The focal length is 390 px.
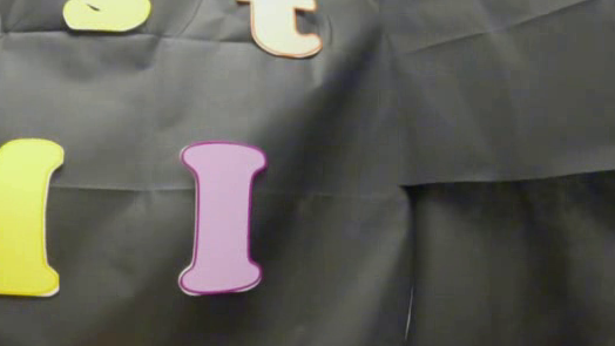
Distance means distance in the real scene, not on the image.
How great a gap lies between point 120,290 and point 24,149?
0.33 m

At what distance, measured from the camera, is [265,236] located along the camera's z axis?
27.40 inches

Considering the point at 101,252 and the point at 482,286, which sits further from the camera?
the point at 482,286

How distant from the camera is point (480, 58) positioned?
0.71 metres

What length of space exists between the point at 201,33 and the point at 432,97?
52.3 cm

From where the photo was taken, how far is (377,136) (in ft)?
2.82

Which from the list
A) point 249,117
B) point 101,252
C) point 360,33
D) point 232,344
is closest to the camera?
point 101,252

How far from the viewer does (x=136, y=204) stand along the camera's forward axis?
1.916 feet

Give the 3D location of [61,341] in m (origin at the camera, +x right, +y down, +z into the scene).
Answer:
(-0.390, 0.304, 0.454)

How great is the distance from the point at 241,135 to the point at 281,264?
29.4 centimetres

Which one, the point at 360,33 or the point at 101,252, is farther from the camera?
the point at 360,33

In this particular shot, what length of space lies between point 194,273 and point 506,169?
2.080 ft

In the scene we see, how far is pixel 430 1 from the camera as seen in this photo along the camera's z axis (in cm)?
80.6

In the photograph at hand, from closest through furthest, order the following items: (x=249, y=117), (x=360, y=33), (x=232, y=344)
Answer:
1. (x=232, y=344)
2. (x=249, y=117)
3. (x=360, y=33)

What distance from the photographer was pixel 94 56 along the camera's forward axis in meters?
0.63

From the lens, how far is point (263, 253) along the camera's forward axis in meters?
0.69

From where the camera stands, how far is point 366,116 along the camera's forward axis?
0.86m

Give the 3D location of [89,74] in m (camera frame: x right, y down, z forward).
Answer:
(-0.394, -0.235, 0.615)

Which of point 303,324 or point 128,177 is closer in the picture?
point 128,177

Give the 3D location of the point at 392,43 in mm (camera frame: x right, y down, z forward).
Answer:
(230, -373, 895)

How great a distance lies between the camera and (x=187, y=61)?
0.72 metres

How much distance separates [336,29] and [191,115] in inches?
17.56

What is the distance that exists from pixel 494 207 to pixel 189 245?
24.29 inches
